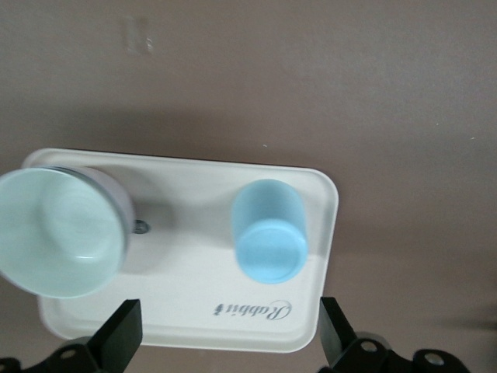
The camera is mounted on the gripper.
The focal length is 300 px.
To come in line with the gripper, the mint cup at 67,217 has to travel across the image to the right.
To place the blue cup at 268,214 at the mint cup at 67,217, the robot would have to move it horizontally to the left in the image.
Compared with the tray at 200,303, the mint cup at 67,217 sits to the left in the photo.
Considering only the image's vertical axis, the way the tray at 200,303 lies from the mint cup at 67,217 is down.
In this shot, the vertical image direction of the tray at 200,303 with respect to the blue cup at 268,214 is down.
